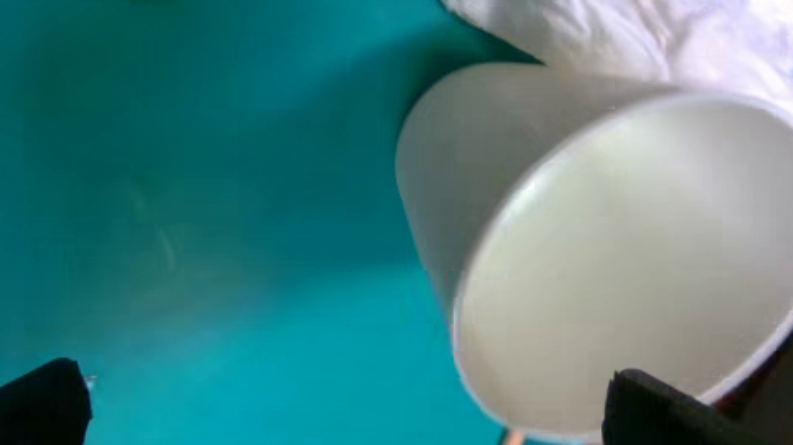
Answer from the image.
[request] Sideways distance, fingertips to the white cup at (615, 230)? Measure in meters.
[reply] right: 0.071 m
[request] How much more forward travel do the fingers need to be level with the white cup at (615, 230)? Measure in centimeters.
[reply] 5.5 cm
